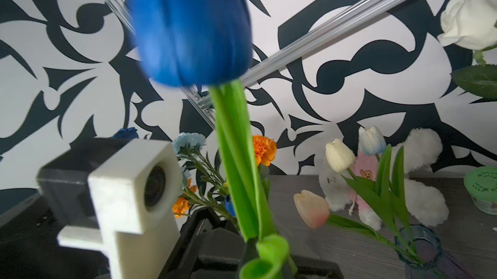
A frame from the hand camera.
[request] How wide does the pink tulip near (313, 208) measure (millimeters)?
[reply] Approximately 37 mm.
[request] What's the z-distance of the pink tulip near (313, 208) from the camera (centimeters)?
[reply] Roughly 28.4 cm.
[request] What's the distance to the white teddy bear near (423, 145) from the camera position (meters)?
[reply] That's 0.475 m.
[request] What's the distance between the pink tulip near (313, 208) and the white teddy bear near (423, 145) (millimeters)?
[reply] ~325 mm
